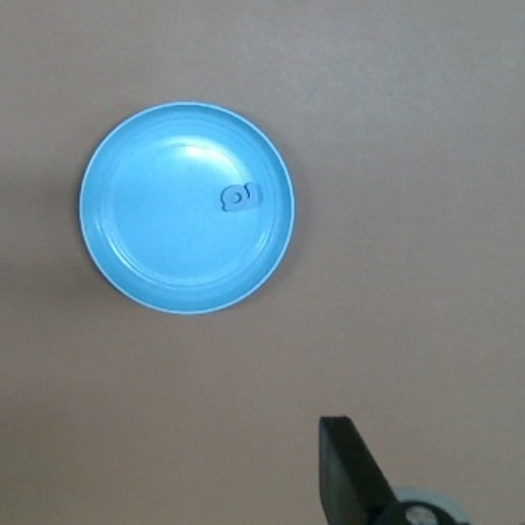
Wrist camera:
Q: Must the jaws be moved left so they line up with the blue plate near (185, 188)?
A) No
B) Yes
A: A)
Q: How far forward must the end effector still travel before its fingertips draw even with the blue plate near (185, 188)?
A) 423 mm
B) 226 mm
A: A)
